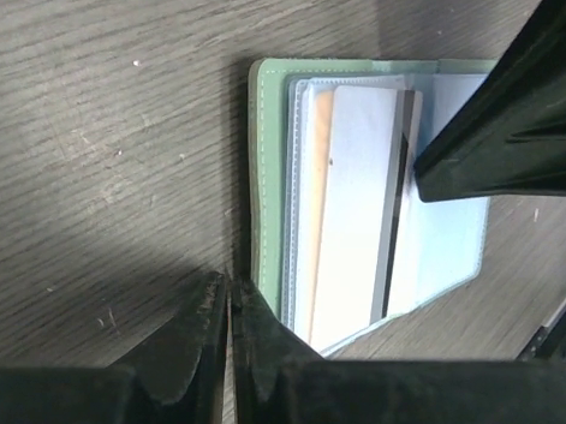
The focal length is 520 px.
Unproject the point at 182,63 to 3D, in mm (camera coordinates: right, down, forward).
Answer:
(-25, -37, 128)

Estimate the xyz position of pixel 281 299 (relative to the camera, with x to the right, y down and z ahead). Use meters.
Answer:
(-0.001, 0.027, 0.159)

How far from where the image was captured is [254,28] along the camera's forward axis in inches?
5.62

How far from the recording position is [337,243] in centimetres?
17.0

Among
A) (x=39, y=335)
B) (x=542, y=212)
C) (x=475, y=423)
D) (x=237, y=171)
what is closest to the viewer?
(x=475, y=423)

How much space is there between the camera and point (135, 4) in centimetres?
11.7

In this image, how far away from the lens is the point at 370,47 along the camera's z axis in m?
0.181

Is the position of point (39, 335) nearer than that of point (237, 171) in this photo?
Yes

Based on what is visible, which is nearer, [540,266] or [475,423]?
[475,423]

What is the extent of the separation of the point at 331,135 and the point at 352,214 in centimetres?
3.0

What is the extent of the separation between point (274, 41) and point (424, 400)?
0.430ft

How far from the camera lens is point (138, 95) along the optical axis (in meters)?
0.122

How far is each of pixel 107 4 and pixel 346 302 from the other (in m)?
0.119

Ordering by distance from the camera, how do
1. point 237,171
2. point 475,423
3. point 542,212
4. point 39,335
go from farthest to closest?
point 542,212
point 237,171
point 39,335
point 475,423

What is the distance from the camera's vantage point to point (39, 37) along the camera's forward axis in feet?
0.337

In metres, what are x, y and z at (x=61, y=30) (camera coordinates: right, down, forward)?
(-0.047, -0.038, 0.106)

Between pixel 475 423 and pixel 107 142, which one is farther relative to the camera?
pixel 107 142

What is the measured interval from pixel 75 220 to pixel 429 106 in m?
0.135

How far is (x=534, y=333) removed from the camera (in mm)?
374

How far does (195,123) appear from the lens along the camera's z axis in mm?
135

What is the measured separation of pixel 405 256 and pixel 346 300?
3.7 centimetres

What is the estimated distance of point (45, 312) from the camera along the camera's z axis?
114mm

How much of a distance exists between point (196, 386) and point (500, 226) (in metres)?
0.255
